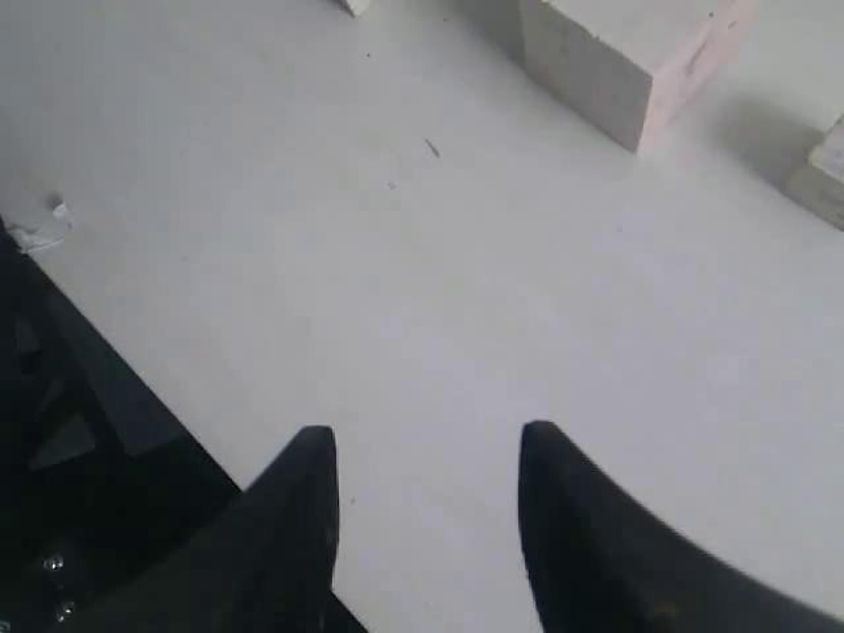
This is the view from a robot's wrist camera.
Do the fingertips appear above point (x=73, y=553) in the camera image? yes
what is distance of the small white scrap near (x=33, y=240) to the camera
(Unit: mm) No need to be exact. around 433 mm
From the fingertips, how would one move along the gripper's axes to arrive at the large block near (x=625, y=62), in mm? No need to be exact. right: 91 mm, up: 67 mm and forward: 203 mm
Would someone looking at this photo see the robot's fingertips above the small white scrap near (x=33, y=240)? no
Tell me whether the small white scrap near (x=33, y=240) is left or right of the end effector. left
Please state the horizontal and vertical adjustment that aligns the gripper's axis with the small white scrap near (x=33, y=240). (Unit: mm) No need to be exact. left: 253 mm and down: 46 mm
